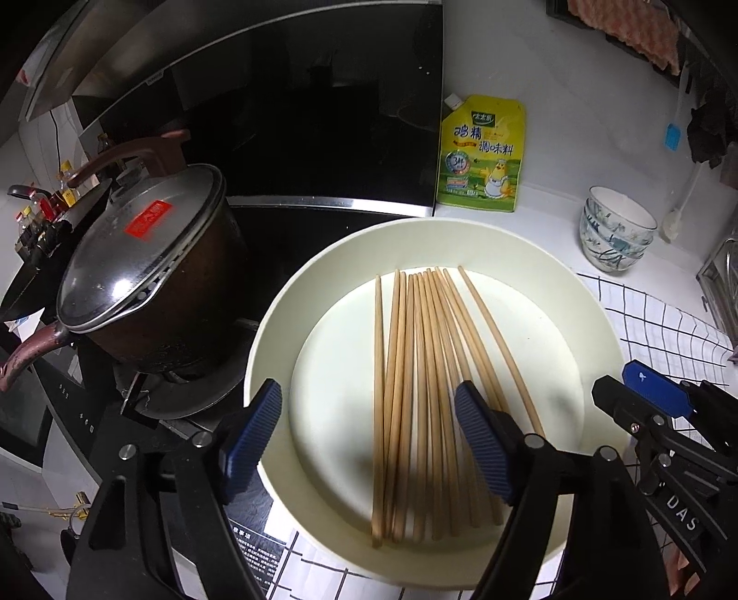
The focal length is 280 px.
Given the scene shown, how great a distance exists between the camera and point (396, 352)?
0.770 feet

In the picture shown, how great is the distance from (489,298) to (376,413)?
0.157 metres

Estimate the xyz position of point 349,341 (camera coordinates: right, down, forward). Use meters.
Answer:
(-0.016, 0.028, 0.247)

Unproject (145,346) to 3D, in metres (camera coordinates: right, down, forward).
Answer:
(-0.161, 0.026, 0.156)

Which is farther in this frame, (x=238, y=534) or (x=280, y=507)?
(x=238, y=534)

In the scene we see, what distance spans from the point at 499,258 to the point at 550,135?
0.816 feet

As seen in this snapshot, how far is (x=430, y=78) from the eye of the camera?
231 mm

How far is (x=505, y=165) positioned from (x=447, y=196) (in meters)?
0.105

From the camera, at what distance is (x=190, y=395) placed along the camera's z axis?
8.27 inches

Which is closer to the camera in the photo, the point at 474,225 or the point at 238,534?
the point at 238,534

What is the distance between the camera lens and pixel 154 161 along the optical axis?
162 mm

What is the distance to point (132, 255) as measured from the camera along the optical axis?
0.426ft

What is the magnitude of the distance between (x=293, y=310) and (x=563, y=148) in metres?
0.437

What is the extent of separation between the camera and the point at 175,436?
0.216 m

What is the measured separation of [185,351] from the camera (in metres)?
0.187

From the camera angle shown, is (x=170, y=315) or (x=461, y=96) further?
(x=461, y=96)

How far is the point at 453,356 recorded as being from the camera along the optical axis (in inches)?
9.07

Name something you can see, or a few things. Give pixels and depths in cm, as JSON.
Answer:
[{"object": "round cream plastic basin", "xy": [276, 333], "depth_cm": 20.6}, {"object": "grey metal pot lid", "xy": [138, 249], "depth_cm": 13.2}]
